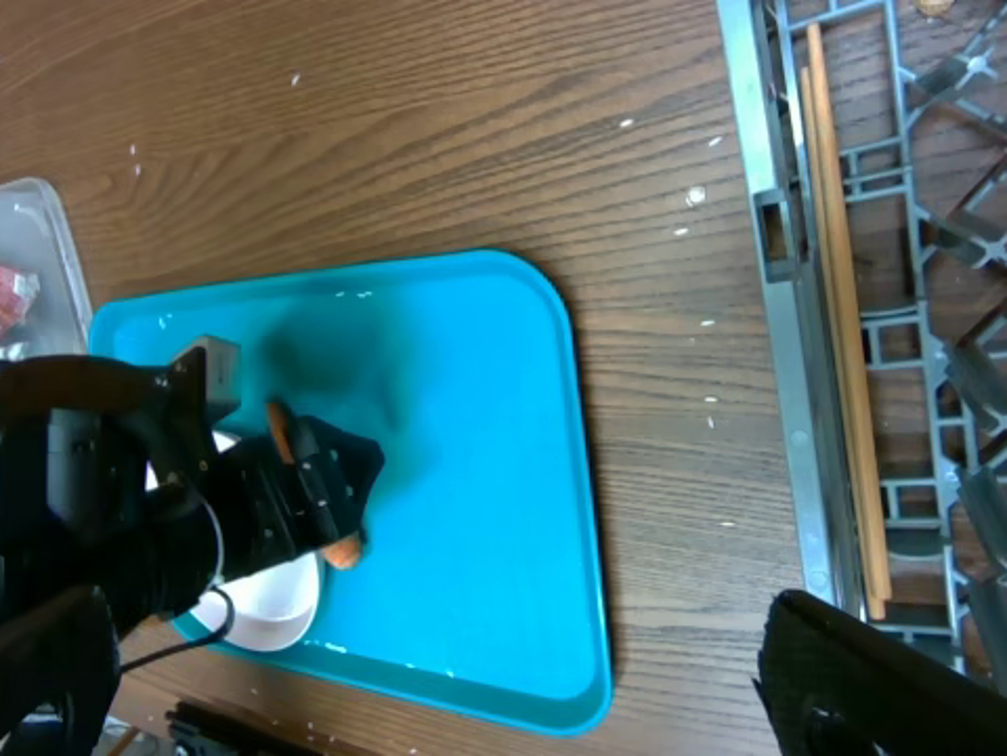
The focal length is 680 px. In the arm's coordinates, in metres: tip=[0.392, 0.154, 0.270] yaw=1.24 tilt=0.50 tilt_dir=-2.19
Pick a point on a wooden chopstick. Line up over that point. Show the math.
Wooden chopstick: at (823, 145)
Spot straight below the gripper: (706, 303)
Error right in the image ≈ 0.040 m
Error up in the image ≈ 0.071 m
Image right, in the arm's axes = (cos(yaw), sin(yaw)) = (cos(1.24), sin(1.24)) = (0.325, 0.946)
Image up, in the arm's axes = (-sin(yaw), cos(yaw)) = (-0.946, 0.325)
Move = error right * image right + error up * image up = 0.040 * (0.325, 0.946) + 0.071 * (-0.946, 0.325) = (-0.054, 0.061) m
Target = tip + move = (0.392, 0.154) + (-0.054, 0.061) = (0.338, 0.215) m
Length of the move = sqrt((-0.054)^2 + 0.061^2) = 0.081 m
Lined up to begin with (within 0.02 m)? 0.081 >= 0.02, so no
